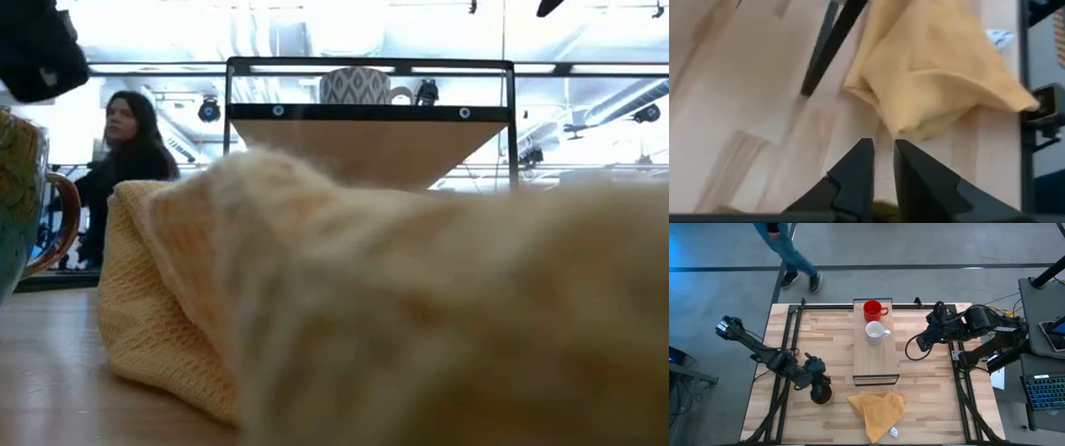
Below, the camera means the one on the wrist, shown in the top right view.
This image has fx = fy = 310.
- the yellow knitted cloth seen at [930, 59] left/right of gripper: right
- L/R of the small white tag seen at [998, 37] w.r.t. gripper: right
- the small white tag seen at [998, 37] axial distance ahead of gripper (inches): 15
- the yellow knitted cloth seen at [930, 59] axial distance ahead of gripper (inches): 11
